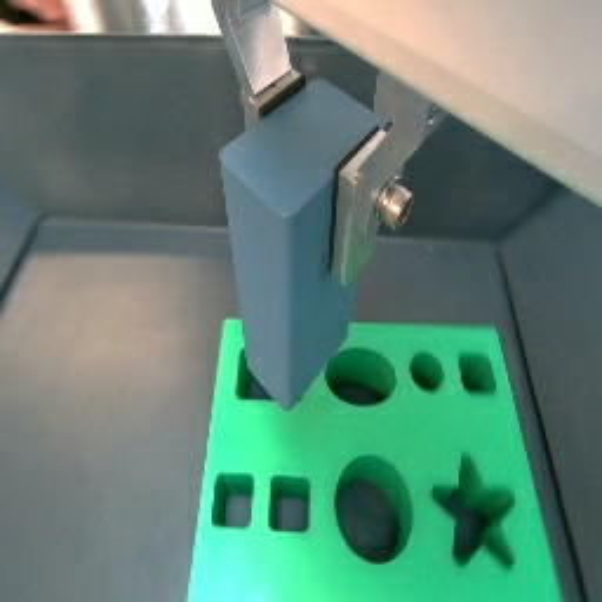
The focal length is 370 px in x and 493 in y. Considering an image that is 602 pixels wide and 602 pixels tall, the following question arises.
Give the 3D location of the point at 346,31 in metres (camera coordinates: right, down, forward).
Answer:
(0.012, -0.045, 0.081)

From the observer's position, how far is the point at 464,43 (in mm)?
65

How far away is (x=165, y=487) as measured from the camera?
1.003 ft

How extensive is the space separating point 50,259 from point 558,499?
0.531 m

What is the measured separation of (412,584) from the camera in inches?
9.04

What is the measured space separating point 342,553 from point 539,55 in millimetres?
236

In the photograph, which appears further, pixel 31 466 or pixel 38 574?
pixel 31 466

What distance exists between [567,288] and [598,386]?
69 millimetres

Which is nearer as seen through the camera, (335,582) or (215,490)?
(335,582)

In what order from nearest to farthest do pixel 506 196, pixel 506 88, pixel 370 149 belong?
pixel 506 88 < pixel 370 149 < pixel 506 196

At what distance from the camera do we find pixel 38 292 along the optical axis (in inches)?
15.52

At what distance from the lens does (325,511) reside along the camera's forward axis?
0.818ft

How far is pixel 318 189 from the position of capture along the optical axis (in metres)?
0.109

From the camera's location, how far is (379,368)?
31.0cm

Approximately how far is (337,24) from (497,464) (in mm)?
261

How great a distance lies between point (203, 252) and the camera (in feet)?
1.361

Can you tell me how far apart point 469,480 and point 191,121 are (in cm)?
34.5

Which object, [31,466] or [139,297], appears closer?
[31,466]

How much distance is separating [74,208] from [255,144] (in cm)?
40.7

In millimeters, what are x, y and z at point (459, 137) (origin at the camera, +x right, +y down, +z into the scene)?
(161, -119, 355)

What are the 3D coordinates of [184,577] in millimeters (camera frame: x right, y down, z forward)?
(-83, 158, 277)

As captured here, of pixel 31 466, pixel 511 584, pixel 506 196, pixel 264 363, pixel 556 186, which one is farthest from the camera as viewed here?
pixel 506 196

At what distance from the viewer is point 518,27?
0.196 feet
